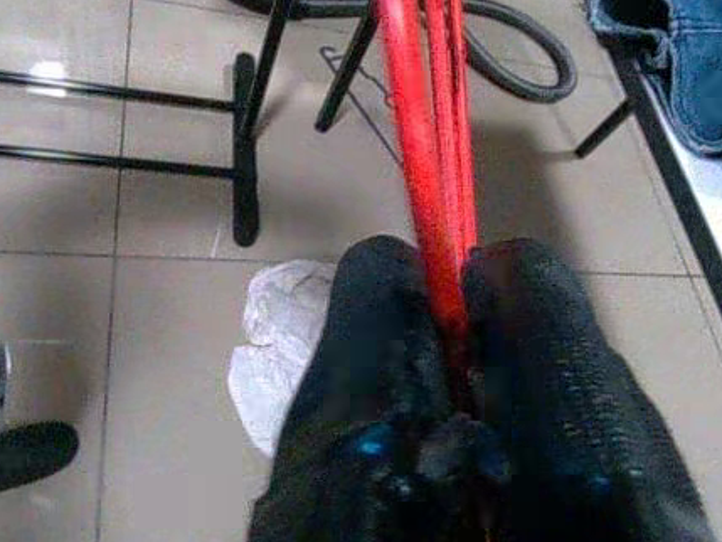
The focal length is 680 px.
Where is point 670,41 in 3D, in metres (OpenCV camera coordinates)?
(0.179, -0.133, 0.372)

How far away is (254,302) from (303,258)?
115mm

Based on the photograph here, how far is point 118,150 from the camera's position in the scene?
106.4 cm

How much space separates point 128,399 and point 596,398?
2.988 ft

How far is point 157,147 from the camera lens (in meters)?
1.082

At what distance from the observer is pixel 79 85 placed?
1.101m

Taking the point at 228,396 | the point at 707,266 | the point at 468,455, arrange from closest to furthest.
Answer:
the point at 468,455
the point at 707,266
the point at 228,396

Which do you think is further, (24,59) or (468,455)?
(24,59)

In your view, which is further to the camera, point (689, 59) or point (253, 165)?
point (253, 165)

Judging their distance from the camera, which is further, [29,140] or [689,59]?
[29,140]

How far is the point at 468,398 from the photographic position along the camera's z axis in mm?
71

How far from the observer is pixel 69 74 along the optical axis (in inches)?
43.81

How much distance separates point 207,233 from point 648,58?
0.765 m

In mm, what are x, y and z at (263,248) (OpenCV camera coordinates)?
(-147, -36, 1044)

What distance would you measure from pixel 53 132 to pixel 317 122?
16.24 inches

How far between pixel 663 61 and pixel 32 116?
965 millimetres

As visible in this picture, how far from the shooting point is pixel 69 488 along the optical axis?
33.20 inches

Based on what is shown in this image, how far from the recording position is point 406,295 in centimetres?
7.3

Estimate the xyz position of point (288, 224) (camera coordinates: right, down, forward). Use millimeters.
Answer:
(-113, -74, 1073)

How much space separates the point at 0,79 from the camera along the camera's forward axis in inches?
42.28

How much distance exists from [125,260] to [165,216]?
0.300 ft

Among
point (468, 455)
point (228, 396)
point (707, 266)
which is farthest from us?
point (228, 396)

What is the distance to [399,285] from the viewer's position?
0.074m
